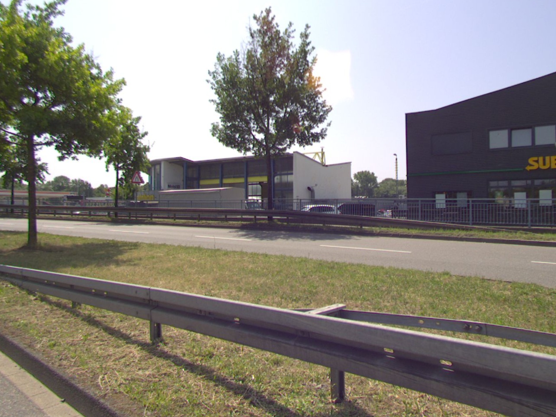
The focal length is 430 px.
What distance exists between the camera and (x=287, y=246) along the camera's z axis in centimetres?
1331

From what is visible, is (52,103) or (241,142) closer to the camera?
(52,103)

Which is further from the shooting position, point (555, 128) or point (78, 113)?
point (555, 128)

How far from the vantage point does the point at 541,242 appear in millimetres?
11972

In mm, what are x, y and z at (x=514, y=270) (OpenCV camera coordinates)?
(4610, 1170, 8129)

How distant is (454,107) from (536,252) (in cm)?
1699

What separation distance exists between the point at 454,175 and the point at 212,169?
983 inches

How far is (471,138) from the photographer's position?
81.0 feet

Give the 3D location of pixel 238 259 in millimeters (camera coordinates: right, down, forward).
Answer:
(-837, 1066, 9514)

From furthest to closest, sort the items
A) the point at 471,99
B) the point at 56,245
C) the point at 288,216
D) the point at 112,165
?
1. the point at 112,165
2. the point at 471,99
3. the point at 288,216
4. the point at 56,245

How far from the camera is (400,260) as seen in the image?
9.79 metres

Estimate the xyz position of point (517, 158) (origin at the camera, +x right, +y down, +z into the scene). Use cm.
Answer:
(1347, -269, 2324)

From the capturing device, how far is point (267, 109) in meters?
20.2

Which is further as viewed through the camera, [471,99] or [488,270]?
[471,99]

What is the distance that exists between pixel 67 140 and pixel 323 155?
31.0 metres

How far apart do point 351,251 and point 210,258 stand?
4.03 meters

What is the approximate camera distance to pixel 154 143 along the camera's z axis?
29.6m

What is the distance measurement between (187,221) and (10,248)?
1487 centimetres

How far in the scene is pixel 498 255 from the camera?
10.2 meters

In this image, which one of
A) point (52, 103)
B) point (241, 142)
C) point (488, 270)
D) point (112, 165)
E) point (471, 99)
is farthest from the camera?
point (112, 165)

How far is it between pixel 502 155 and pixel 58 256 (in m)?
22.5

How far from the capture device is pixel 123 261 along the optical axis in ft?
32.9

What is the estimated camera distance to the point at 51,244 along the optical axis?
1341cm
